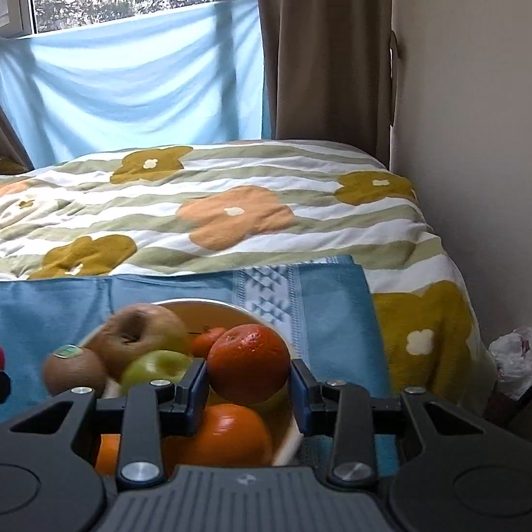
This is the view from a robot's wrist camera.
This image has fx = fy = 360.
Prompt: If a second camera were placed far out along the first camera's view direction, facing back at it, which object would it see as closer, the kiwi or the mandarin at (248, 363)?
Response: The kiwi

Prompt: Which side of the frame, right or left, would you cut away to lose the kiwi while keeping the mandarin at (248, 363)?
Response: Left

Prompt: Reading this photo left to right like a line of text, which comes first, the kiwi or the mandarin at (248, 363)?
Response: The kiwi

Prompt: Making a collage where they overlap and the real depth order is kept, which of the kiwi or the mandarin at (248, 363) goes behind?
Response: The kiwi

